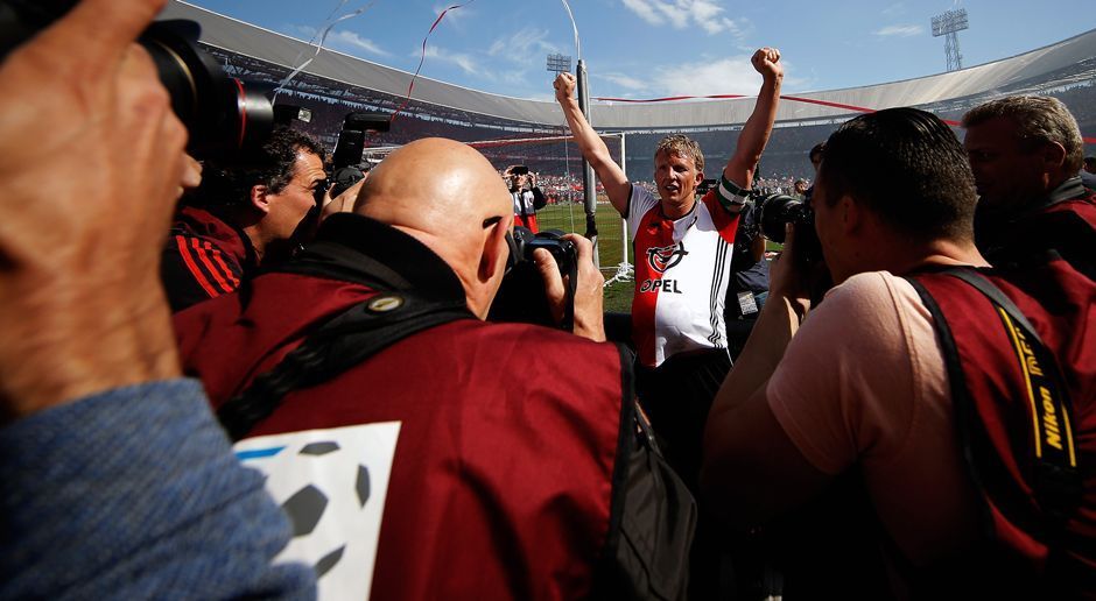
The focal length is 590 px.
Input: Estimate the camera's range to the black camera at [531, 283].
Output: Approximately 0.767 m
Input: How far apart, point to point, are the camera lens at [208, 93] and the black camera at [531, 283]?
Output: Approximately 0.432 m
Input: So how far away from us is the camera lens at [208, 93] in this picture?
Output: Approximately 0.415 m
